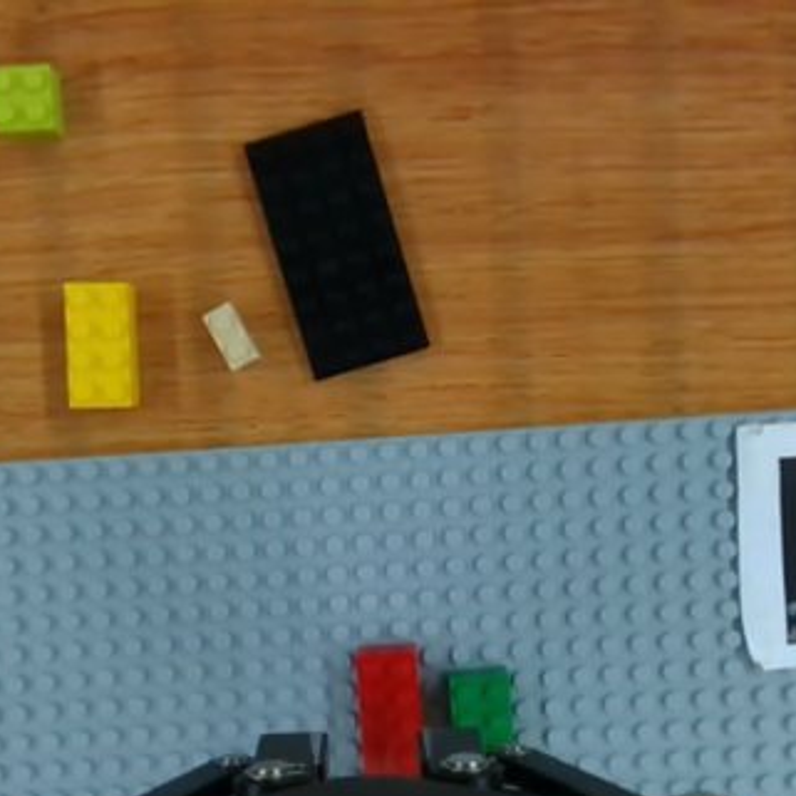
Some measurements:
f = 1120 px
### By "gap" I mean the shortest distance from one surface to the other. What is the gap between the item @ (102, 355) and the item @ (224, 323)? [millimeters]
19

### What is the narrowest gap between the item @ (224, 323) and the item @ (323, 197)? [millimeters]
12

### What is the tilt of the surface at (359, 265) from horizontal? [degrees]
2

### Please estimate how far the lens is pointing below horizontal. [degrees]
89

